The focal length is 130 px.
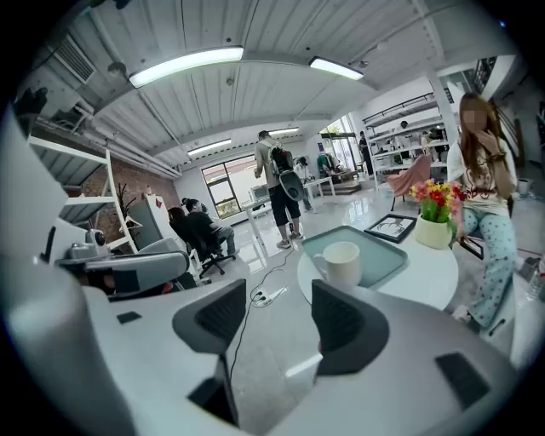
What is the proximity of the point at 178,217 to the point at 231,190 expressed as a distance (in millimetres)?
3326

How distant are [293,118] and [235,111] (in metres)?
1.740

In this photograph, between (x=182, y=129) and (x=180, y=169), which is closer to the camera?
(x=182, y=129)

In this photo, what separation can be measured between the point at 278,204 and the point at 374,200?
2.299m

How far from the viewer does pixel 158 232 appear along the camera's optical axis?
5.096ft

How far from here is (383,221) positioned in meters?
0.460

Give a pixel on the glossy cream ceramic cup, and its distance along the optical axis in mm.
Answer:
(344, 262), 231 mm

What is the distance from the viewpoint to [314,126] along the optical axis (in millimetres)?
4222

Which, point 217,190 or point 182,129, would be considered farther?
point 217,190

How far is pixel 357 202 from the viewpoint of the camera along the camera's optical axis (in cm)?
280.9

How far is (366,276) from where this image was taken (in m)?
0.267

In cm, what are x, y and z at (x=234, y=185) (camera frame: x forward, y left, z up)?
(460.7, 154.9, 115.9)

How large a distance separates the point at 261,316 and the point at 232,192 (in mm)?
4363

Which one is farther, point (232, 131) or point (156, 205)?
point (232, 131)

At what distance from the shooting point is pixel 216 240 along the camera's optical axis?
5.827 ft

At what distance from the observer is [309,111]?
10.361 feet

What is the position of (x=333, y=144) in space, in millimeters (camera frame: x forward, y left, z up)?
(4955, -2507, 3157)

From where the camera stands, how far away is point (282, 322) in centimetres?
81.3
